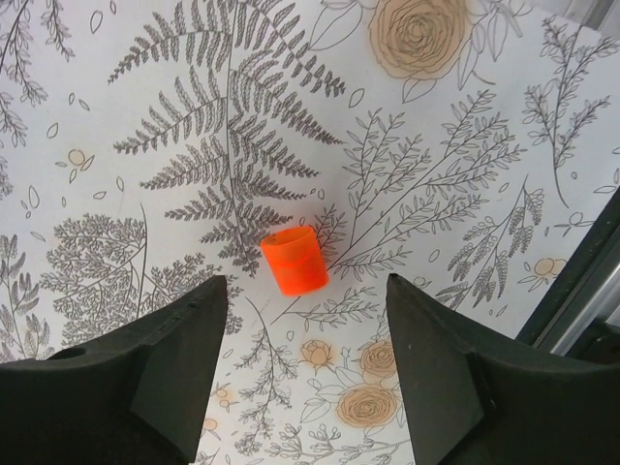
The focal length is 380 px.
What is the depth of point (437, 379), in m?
0.09
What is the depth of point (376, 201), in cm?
18.5
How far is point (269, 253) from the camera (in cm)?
18.1
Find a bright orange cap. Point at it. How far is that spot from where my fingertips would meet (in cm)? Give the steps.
Where the fingertips would meet: at (306, 285), depth ~ 14.9 cm
Bright orange cap: at (292, 251), depth ~ 17.6 cm
Ahead = object depth - fingertip depth = 17.6 - 14.9 = 2.7 cm
Right of the fingertips ~ -0.7 cm
Down from the fingertips ~ -1.2 cm
Straight-line distance = sqrt(ahead**2 + right**2 + down**2) = sqrt(2.7**2 + (-0.7)**2 + (-1.2)**2) = 3.0 cm
